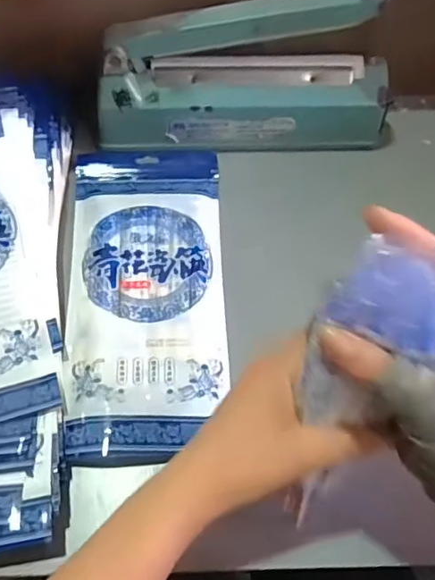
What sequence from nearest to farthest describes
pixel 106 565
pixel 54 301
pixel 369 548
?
pixel 106 565
pixel 369 548
pixel 54 301

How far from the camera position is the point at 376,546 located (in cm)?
40.9

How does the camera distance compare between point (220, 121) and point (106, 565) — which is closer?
point (106, 565)

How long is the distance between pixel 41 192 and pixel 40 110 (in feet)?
0.315

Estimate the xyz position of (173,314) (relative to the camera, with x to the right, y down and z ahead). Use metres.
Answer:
(-0.039, 0.021, 0.473)

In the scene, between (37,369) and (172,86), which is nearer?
(37,369)

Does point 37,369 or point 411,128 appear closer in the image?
point 37,369

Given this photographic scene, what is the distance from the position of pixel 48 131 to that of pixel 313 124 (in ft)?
0.901

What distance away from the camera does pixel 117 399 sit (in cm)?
42.8

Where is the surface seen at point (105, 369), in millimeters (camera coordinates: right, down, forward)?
(-92, 65, 440)

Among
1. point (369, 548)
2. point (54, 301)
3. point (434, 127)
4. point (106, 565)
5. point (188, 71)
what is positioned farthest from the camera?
point (434, 127)

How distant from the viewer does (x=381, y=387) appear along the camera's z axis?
263mm

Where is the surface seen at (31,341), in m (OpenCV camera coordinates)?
(-0.154, 0.043, 0.440)

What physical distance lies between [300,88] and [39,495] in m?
0.444

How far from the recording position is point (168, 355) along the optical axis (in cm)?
45.6

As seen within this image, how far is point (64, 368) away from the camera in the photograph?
0.447 metres

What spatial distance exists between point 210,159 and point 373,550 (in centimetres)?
39.3

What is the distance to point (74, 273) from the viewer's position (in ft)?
1.633

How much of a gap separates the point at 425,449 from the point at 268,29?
0.398 meters

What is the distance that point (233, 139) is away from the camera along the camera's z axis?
1.922ft

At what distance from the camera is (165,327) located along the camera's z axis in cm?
46.4

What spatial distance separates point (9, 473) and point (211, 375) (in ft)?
0.565

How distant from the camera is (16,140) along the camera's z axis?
0.494 m
